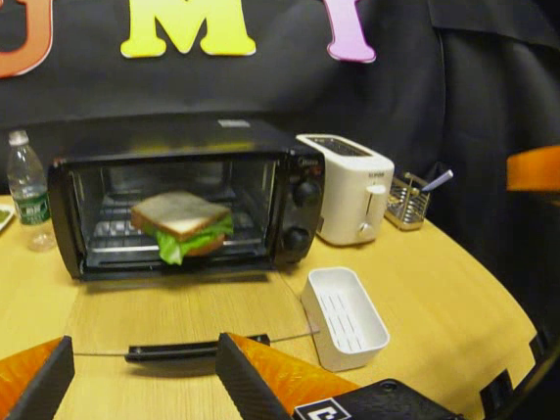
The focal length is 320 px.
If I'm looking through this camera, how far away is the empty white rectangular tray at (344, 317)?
0.384 meters
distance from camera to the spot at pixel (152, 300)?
0.378 meters
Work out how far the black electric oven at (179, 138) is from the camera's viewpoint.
0.403 meters
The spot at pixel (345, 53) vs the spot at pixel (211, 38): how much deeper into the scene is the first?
0.110 meters
